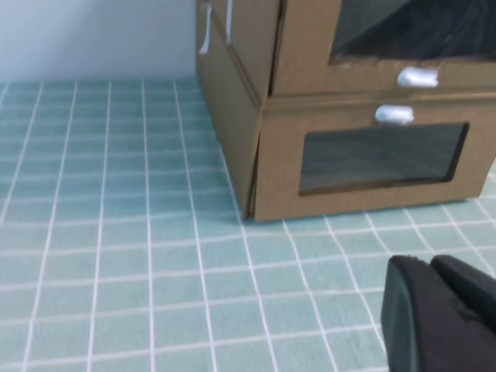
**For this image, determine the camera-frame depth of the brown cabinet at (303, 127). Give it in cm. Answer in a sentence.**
The distance from the camera to the brown cabinet at (303, 127) is 43.8 centimeters.

